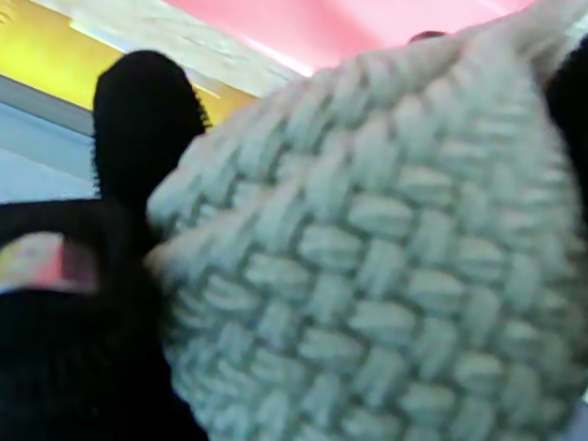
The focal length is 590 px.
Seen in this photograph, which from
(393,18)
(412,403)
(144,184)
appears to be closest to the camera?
(412,403)

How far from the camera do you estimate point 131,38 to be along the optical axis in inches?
15.92

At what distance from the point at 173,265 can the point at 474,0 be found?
17.1 centimetres

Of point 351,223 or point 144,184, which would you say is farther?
point 144,184

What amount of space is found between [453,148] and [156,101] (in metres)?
0.052

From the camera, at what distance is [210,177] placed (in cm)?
7.2

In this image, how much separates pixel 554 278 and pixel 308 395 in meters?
0.028

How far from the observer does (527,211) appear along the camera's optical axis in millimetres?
66

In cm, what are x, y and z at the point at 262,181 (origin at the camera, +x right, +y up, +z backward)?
(-0.4, 0.5, -7.1)

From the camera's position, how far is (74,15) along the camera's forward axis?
39.3cm

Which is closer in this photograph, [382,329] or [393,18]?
[382,329]

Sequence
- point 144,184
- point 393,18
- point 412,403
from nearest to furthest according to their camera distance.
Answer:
point 412,403 → point 144,184 → point 393,18

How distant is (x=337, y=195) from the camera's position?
2.56 inches

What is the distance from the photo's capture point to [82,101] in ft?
1.345

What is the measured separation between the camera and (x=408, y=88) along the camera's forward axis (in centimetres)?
7.2

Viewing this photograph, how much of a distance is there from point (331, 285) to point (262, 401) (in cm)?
1.5

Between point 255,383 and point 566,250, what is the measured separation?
0.035 m

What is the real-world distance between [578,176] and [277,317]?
37 mm

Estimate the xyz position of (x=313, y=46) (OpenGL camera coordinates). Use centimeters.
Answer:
(0.5, 5.3, -18.2)

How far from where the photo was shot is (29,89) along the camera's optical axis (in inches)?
15.55

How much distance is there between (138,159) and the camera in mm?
95

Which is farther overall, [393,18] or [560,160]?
[393,18]

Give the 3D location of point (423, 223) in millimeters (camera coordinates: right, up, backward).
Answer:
(13, 0, -64)
